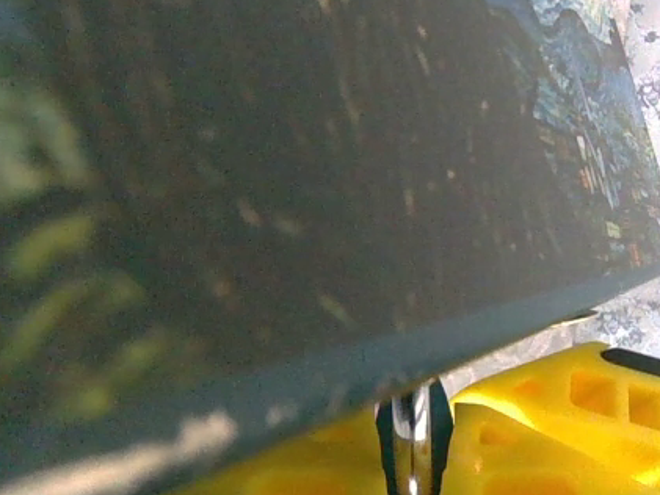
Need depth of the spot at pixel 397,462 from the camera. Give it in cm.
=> 8 cm
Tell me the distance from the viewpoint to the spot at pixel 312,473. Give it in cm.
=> 7 cm
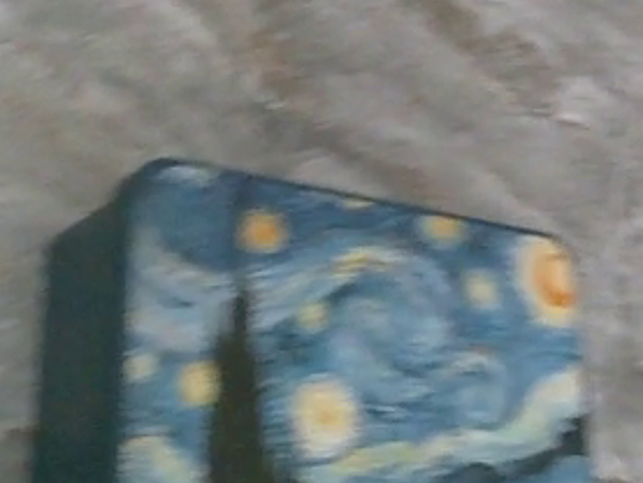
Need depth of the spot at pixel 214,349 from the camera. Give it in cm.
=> 24 cm
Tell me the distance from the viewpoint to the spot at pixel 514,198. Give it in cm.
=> 44 cm
